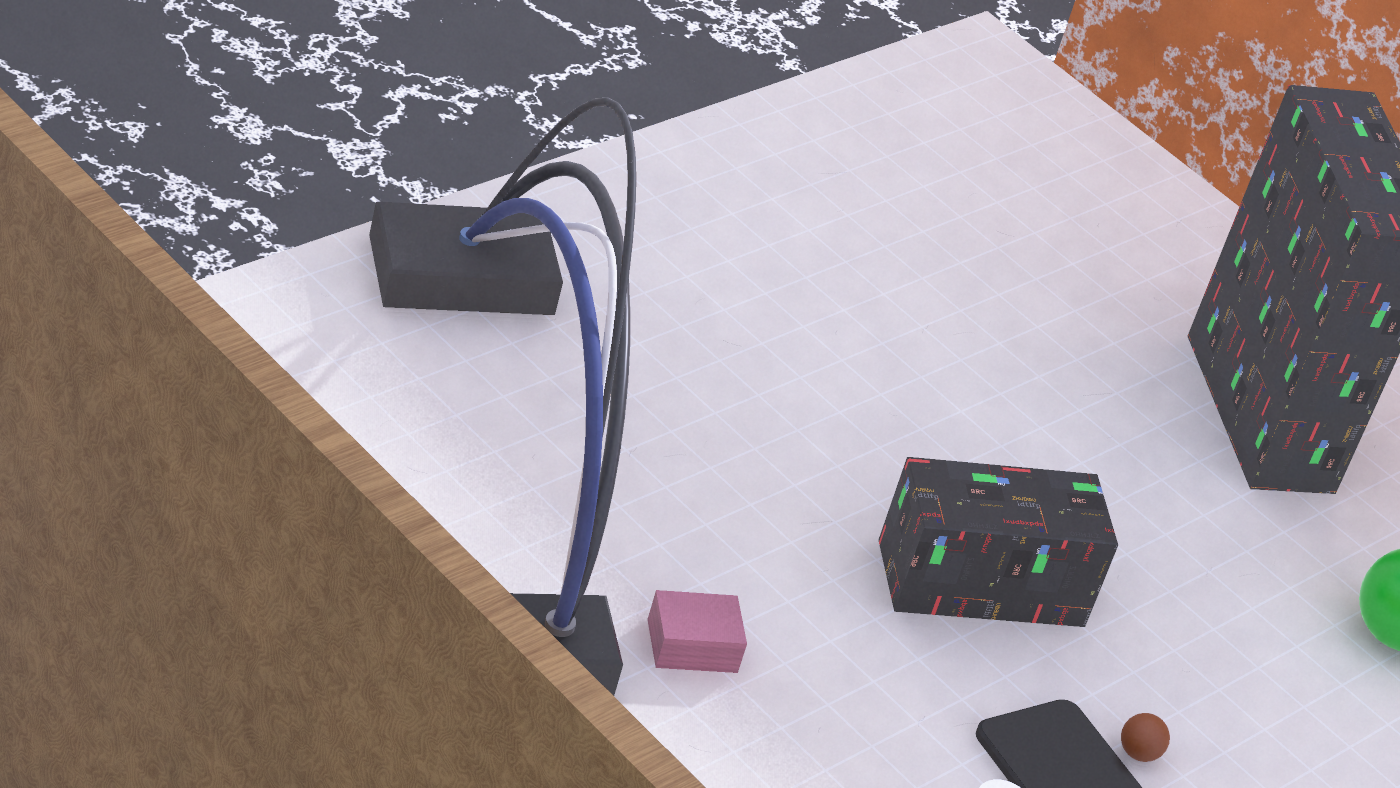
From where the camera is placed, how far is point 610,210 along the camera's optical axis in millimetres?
2100

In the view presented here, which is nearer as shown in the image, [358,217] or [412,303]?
[412,303]

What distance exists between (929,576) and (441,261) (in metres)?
0.39

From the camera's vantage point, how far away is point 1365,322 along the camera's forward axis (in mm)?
2181

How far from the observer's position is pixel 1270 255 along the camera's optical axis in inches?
88.83

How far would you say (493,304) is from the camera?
7.301ft

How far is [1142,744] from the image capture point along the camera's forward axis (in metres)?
2.02

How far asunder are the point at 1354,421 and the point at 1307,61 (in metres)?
0.45

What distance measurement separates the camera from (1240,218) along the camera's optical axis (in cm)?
230.6

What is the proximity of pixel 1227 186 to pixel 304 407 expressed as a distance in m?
1.22

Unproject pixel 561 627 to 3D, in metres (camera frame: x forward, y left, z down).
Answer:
(1.961, 0.079, 0.134)

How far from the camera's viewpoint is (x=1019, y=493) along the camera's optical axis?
2095 millimetres

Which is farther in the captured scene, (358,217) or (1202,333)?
(358,217)

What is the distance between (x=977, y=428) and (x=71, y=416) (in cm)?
68.5

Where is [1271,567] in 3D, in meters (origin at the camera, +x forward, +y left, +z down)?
(2.209, -0.369, 0.112)

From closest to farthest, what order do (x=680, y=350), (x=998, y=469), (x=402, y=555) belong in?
(x=402, y=555)
(x=998, y=469)
(x=680, y=350)

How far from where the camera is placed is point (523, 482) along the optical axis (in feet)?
6.93
